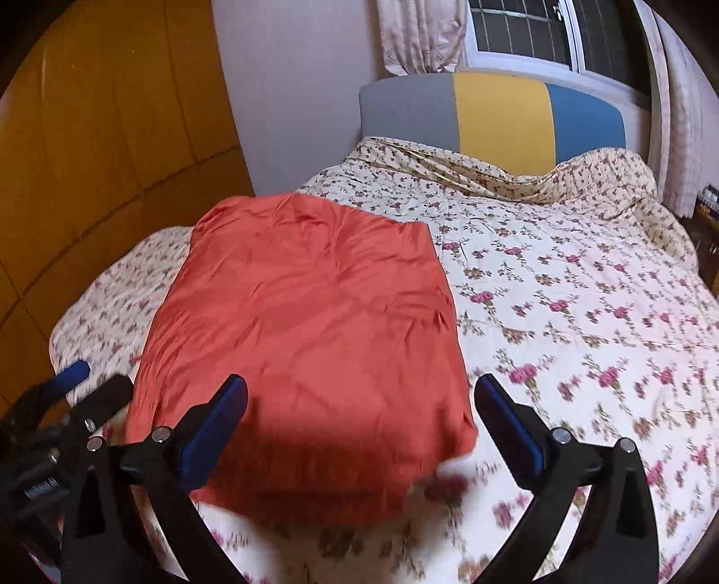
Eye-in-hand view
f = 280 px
Prompt: Farther one, pixel (366, 371) or pixel (556, 393)?
Response: pixel (556, 393)

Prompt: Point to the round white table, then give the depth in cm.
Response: not found

Prompt: Give the 3D distance separating pixel (299, 154) and the floral quilt near (584, 315). Round it.
Response: 157 cm

